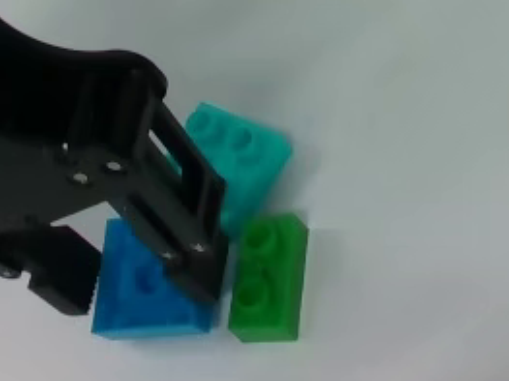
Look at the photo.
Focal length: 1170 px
For a loop over y counting up from 0 in top-left-origin pixel coordinates, which is reached first, the teal block at (237, 157) or the green block at (269, 277)? -> The teal block.
If the picture were reflected across its vertical centre line, is the blue block at (148, 287) then to the left or right of the teal block at (237, 157)? -> Right.
Going left to right through the image, is the green block at (269, 277) the first of the green block at (269, 277) and the blue block at (148, 287) you would count? -> No.
